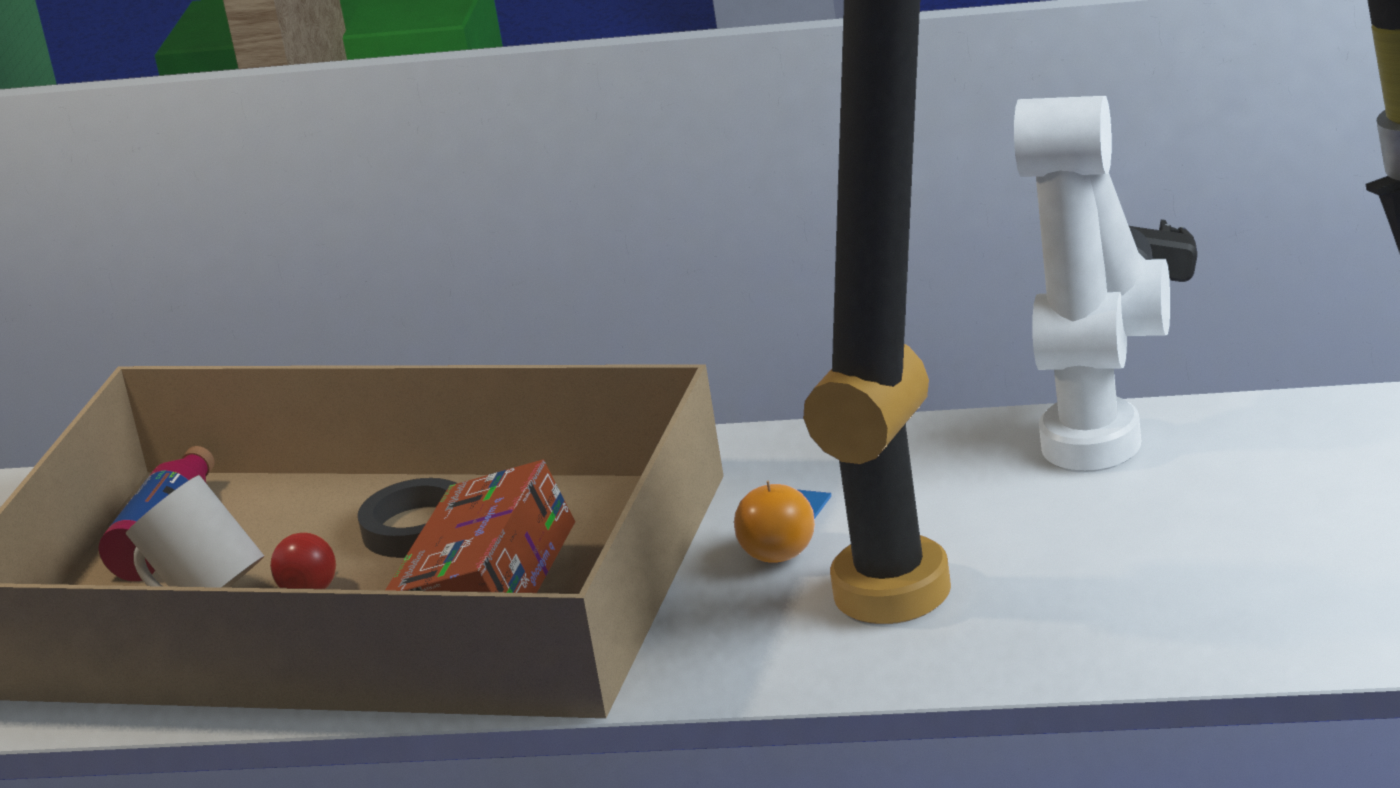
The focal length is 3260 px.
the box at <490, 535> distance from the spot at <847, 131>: 0.51 meters
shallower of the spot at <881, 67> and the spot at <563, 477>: the spot at <881, 67>
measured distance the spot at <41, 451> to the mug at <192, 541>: 0.80 meters
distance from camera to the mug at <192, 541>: 2.92 meters
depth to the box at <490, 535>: 2.85 meters
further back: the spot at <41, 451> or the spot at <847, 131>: the spot at <41, 451>
